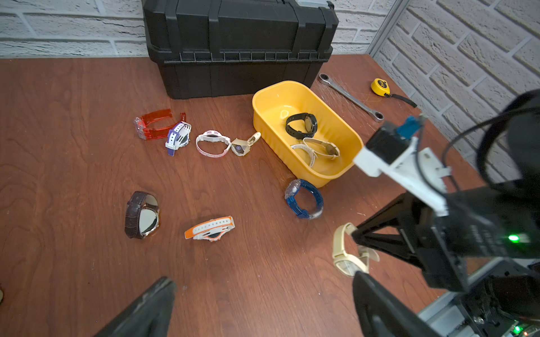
If this photo were flipped left-to-right, would the black watch at (310, 121) appear to the right or left of the brown-strapped watch at (143, 209)?
A. left
B. right
-> A
Which direction, right or left, is a sideways-moving arm going if it passes over the brown-strapped watch at (143, 209) before the black watch at (310, 121)?
A. right
B. left
-> A
In a depth map coloured red for near and blue for far, would the brown-strapped watch at (143, 209) be redder than the black watch at (310, 121)?
A. no
B. yes
-> B
